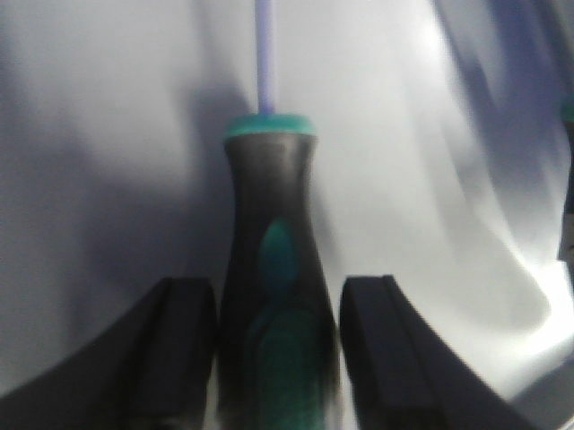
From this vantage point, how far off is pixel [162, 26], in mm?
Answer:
The depth is 138 millimetres.
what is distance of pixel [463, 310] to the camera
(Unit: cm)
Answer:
Pixel [463, 310] sits about 18.2 centimetres away.
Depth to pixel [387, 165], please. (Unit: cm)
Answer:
About 15.7 centimetres from the camera.
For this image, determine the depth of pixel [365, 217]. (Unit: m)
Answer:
Estimated at 0.163 metres.
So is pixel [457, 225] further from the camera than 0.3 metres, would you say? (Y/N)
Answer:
N
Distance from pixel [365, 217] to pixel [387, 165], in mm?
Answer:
Estimated: 21 millimetres.
